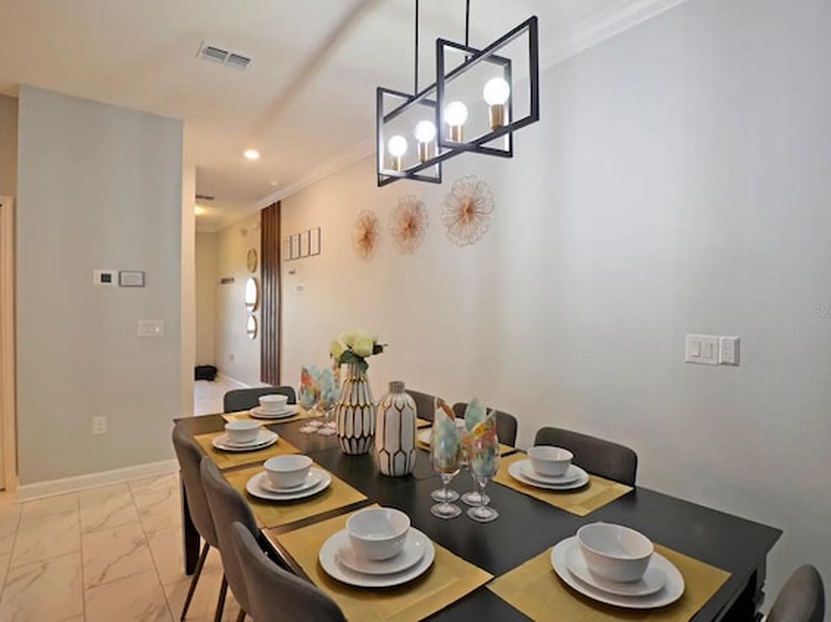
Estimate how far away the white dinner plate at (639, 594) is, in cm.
90.3
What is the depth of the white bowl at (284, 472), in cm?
137.9
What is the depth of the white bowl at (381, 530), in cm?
105.6
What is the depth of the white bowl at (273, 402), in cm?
223.4
